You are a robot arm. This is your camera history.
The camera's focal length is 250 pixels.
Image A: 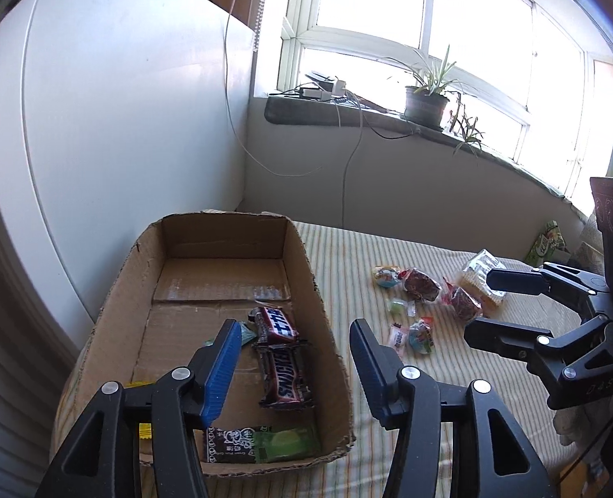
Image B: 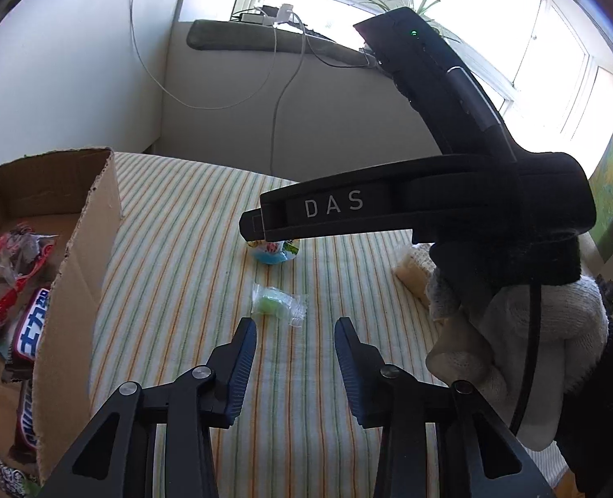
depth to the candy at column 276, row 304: 0.15 metres
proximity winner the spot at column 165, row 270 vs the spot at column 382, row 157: The spot at column 165, row 270
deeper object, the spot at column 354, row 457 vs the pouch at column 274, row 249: The pouch at column 274, row 249
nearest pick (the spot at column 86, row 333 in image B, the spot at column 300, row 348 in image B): The spot at column 86, row 333 in image B
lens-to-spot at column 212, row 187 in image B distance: 0.23 metres
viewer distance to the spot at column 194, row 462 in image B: 0.04 metres
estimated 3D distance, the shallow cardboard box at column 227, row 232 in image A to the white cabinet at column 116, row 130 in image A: 0.18 metres
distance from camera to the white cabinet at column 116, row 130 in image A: 0.18 metres
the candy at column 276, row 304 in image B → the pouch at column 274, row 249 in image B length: 0.04 metres
